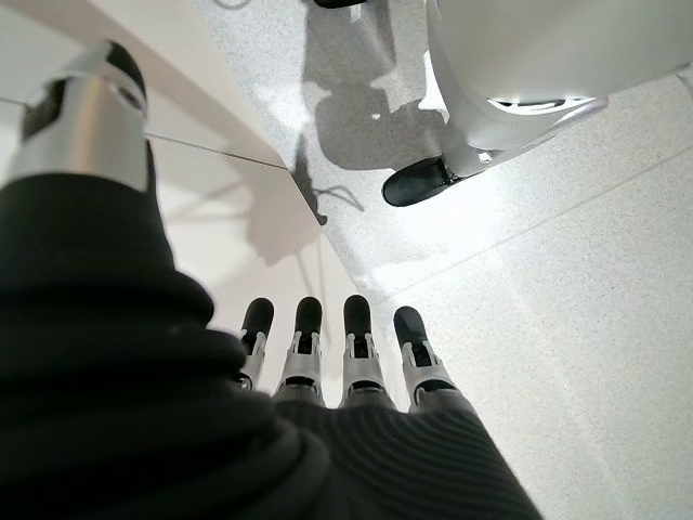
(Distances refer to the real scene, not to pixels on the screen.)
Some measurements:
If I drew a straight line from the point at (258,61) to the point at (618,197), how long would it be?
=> I'd say 0.640 meters.
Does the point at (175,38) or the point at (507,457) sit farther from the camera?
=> Looks like the point at (507,457).
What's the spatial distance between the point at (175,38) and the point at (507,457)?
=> approx 0.808 meters
